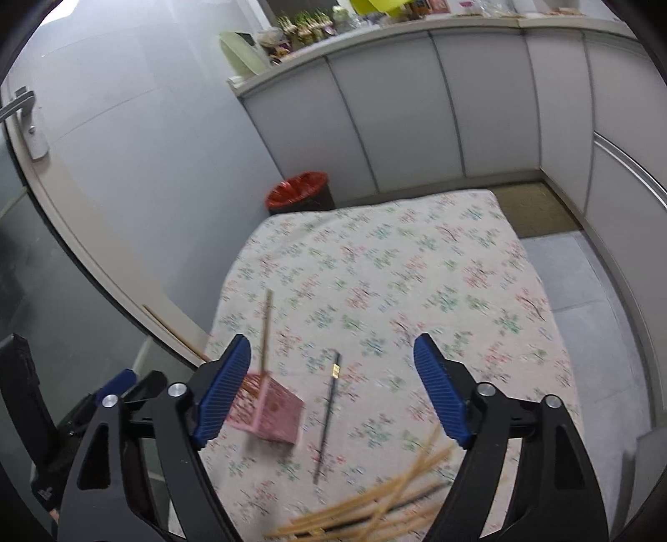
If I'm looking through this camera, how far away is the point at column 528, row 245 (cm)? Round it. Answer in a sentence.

The distance between the lens and the point at column 528, row 245 is 70 centimeters.

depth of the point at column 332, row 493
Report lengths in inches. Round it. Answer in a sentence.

In this image, the depth of the point at column 332, row 493 is roughly 9 inches.

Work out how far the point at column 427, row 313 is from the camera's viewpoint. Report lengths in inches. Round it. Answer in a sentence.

Relative to the camera, the point at column 427, row 313 sits at a depth of 14 inches.

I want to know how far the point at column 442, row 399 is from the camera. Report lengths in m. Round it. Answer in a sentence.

The point at column 442, row 399 sits 0.08 meters from the camera.

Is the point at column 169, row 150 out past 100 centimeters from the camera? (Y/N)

N

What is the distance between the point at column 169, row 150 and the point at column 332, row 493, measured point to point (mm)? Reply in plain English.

Straight-line distance, the point at column 169, row 150 to the point at column 332, row 493: 827 millimeters.

